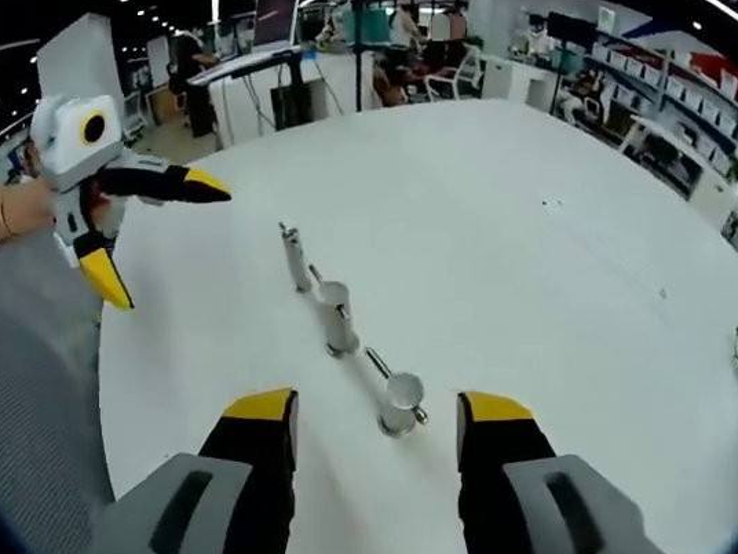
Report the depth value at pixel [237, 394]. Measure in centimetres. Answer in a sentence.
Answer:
In this image, the depth of pixel [237, 394] is roughly 19.3cm.
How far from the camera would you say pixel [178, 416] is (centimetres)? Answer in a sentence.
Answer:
The camera is separated from pixel [178, 416] by 17.4cm.
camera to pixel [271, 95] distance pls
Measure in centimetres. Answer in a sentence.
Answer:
The estimated depth of pixel [271, 95] from the camera is 169.4cm.
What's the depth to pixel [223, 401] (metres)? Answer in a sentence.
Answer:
The camera sees pixel [223, 401] at a depth of 0.188m.
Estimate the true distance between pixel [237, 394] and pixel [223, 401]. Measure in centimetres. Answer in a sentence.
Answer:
Going straight from pixel [237, 394] to pixel [223, 401] covers 1.3cm.
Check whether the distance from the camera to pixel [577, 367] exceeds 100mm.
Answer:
Yes
